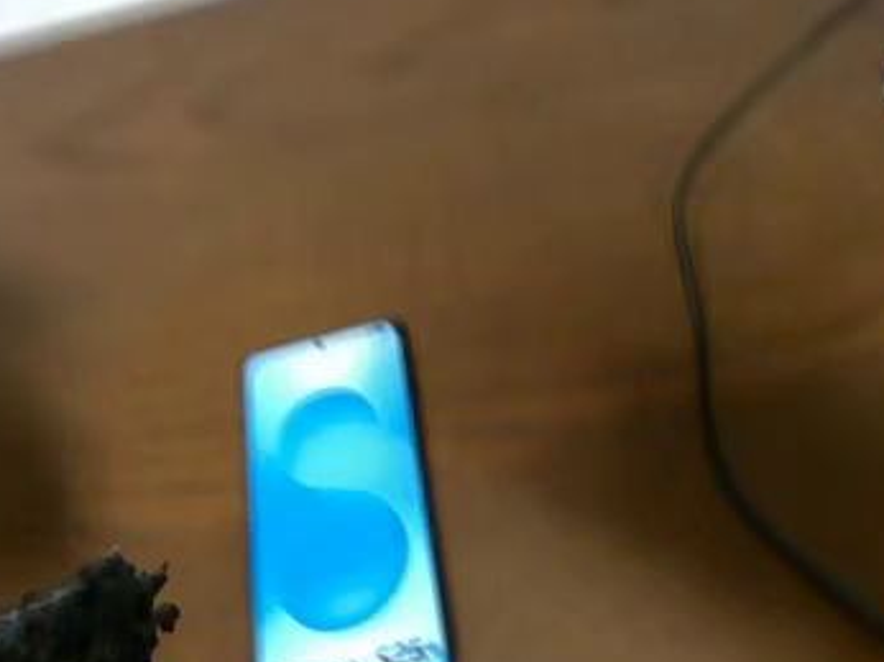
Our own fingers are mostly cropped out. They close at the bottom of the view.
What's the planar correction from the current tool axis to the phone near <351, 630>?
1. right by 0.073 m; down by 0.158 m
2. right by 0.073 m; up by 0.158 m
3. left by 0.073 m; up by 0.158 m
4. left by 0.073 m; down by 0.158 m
4. left by 0.073 m; down by 0.158 m
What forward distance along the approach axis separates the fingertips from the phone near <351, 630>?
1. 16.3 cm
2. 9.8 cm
1. 16.3 cm
